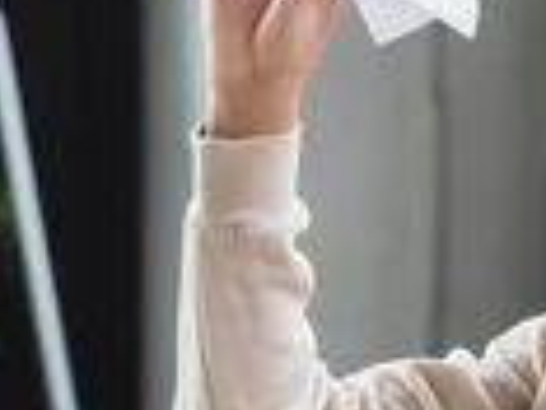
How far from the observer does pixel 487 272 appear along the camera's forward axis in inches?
160

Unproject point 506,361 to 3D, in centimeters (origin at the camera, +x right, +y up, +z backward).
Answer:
(13, -9, -200)

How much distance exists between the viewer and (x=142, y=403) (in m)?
4.38

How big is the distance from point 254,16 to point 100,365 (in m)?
2.57

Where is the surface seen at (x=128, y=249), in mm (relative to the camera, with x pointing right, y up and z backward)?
(-177, -54, -4352)

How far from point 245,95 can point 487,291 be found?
7.37ft

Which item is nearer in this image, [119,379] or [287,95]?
[287,95]

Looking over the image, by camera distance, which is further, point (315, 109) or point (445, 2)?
point (315, 109)

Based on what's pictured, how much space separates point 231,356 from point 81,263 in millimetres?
2501

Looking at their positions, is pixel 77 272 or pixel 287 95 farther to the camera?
pixel 77 272

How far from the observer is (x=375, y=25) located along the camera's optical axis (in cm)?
170

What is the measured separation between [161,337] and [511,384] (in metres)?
2.31

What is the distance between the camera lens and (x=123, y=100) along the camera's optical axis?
4.32m

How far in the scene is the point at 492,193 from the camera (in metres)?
4.05

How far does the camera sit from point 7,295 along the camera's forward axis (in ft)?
14.2

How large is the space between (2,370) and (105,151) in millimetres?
301

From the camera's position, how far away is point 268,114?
184 centimetres

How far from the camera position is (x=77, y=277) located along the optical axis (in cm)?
435

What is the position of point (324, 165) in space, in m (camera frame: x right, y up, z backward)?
(0.06, 0.04, -4.00)

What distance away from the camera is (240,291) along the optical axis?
185 centimetres
